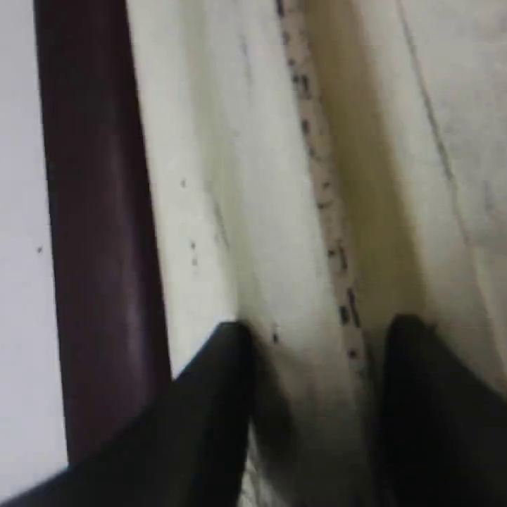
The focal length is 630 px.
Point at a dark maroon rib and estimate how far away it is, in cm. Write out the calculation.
Position in the image: (113, 335)
Opposite edges: (51, 231), (152, 223)
Size in pixels = sqrt((152 - 51)^2 + (231 - 223)^2) = 101 px
Actual size: about 2.4 cm
Distance = focal length * actual size / size in pixels = 630 * 2.4 / 101 = 15.0 cm
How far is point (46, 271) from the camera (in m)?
0.147
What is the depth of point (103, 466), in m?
0.069
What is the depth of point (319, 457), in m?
0.115
